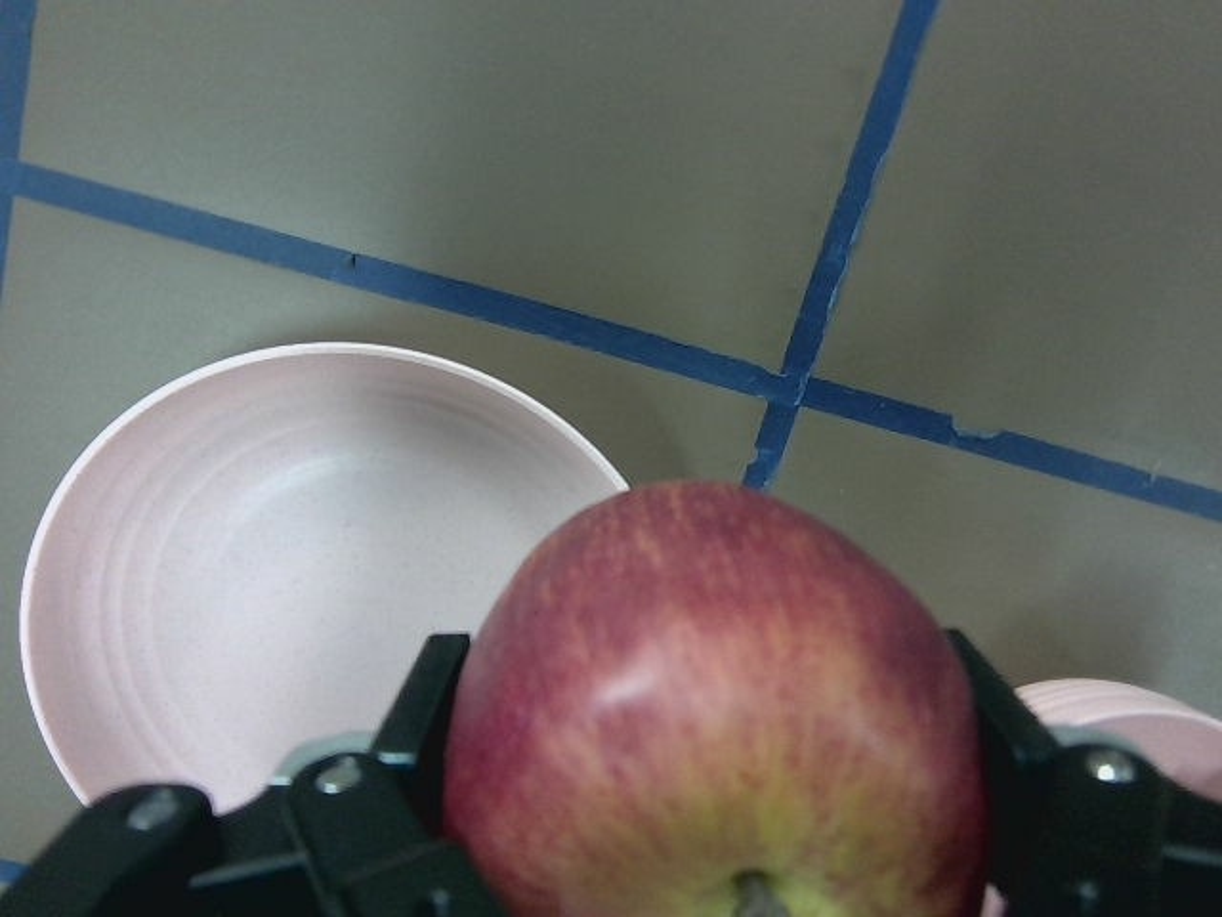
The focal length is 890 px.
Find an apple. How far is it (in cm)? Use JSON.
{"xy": [715, 721], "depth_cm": 10.1}
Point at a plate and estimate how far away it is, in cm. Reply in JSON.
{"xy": [252, 553], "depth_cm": 28.1}
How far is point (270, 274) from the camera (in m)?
0.265
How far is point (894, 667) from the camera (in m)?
0.111
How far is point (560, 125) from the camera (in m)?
0.258
